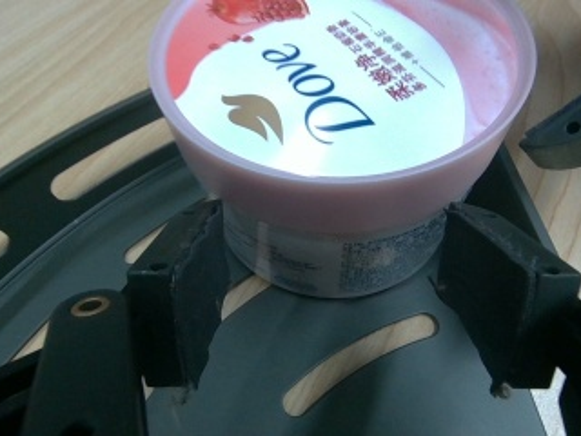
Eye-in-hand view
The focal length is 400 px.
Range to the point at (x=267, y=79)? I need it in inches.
About 3.8 inches from the camera.
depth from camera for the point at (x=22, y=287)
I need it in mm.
145 millimetres, roughly.
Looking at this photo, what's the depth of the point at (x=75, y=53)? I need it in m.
The depth is 0.227 metres.
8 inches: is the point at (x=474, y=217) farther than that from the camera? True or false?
false
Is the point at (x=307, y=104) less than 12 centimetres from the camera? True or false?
true
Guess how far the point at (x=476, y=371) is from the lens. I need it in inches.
4.8 inches.
